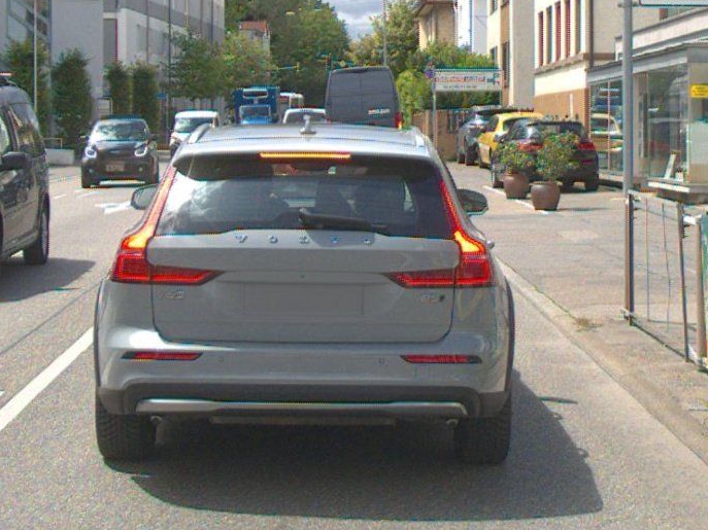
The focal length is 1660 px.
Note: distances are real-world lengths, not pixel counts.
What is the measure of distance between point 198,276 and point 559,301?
7.93m

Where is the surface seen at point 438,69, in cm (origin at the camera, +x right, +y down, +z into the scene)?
(295, -649, 5765)

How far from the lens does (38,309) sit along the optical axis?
1346 centimetres

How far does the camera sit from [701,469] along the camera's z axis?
24.9 feet

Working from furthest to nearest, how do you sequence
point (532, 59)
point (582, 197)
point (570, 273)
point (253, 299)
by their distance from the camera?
point (532, 59) > point (582, 197) > point (570, 273) > point (253, 299)

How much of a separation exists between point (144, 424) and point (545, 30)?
142 feet

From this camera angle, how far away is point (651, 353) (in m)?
10.9

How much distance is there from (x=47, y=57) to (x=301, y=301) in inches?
2000

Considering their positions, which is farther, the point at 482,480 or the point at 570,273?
the point at 570,273

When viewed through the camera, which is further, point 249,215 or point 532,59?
point 532,59

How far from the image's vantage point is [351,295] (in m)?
6.69

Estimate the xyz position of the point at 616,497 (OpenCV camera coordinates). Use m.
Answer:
(1.09, 0.91, 6.99)

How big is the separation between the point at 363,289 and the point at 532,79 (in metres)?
51.3

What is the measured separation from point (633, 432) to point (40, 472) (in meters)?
2.99

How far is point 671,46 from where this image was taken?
3144cm

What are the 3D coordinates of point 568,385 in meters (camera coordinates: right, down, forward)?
(1.27, 0.68, 9.94)

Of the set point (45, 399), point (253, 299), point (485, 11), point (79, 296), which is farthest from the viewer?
point (485, 11)

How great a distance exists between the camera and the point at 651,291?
1469 cm

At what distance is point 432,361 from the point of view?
6575 millimetres

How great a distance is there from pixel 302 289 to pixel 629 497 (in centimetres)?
163

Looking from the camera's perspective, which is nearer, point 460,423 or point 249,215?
point 460,423

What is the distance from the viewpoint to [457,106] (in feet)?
194

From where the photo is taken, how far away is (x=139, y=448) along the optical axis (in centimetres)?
726
